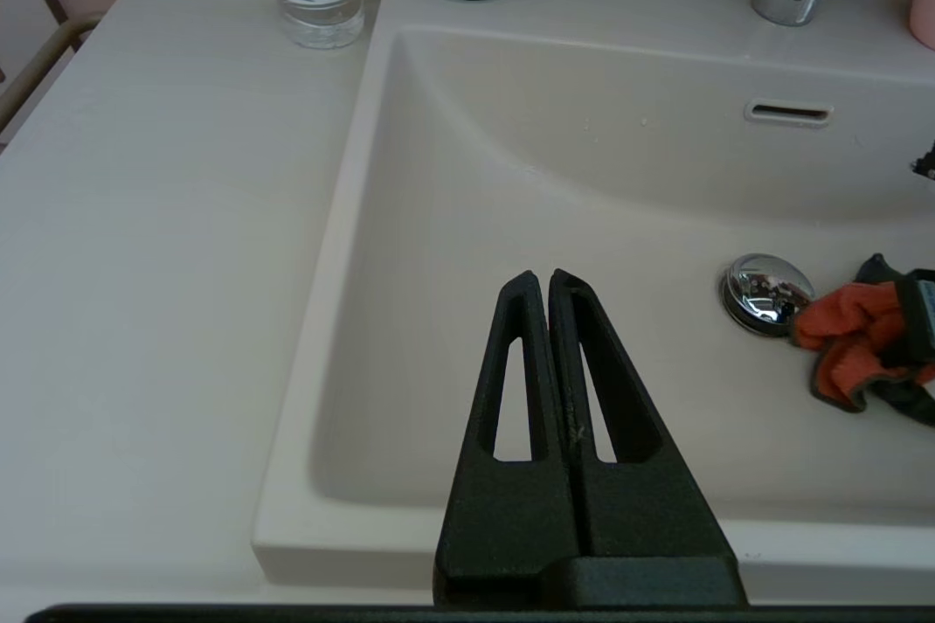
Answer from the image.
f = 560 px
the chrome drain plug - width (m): 0.060
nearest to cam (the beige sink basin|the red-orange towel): red-orange towel
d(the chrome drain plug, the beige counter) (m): 0.420
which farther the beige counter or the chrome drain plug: chrome drain plug
